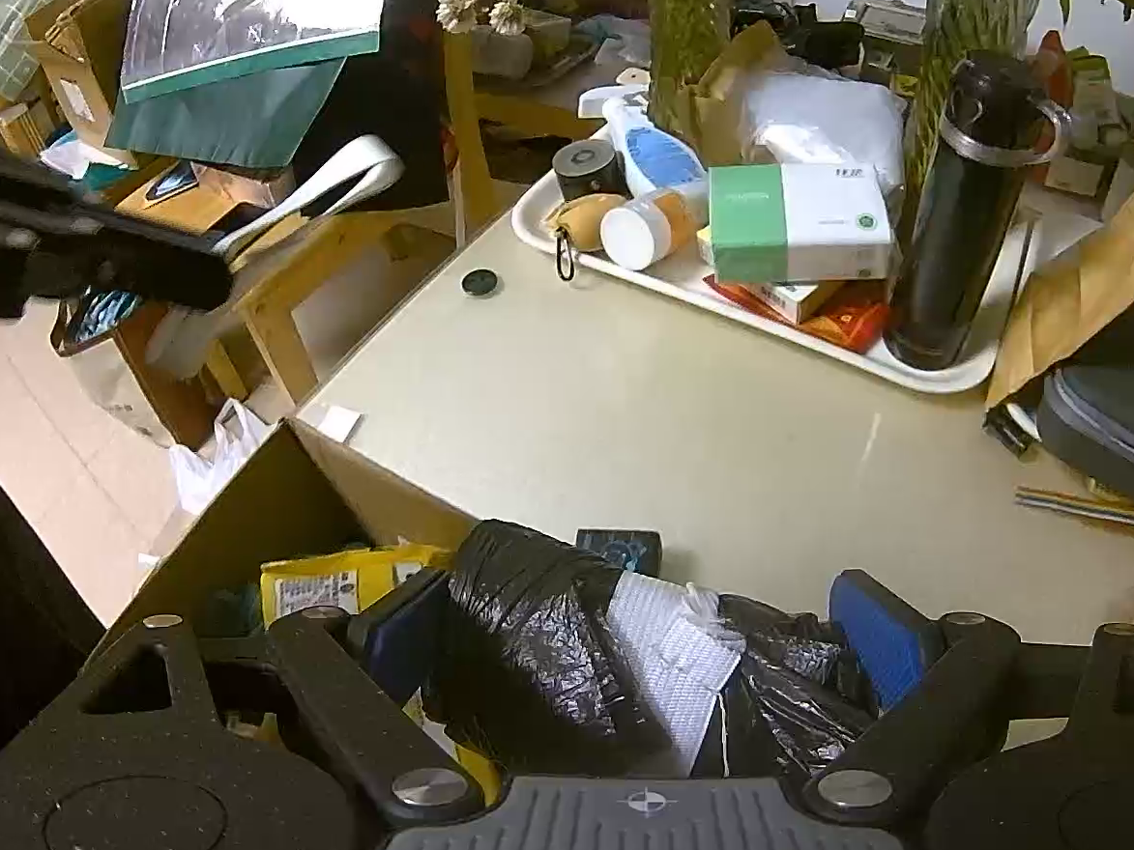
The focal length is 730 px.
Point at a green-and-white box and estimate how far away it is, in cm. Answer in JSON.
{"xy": [781, 222], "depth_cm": 50.2}
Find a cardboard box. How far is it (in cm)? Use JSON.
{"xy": [77, 43], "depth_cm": 68.3}
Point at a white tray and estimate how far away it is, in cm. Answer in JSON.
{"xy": [1033, 240], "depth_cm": 59.9}
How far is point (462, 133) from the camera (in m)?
0.866
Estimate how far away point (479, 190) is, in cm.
95.7
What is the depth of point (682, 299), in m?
0.573
